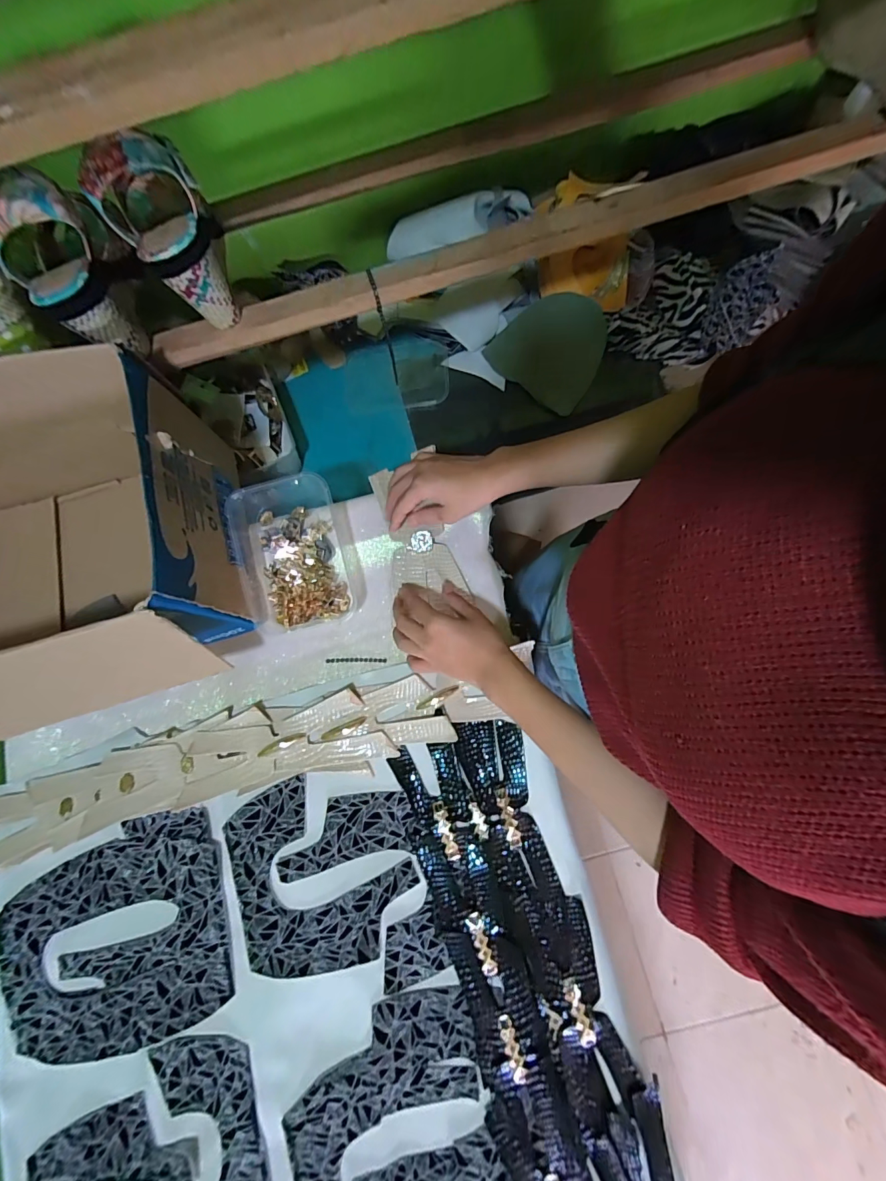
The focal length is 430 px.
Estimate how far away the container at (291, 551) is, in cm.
50.3
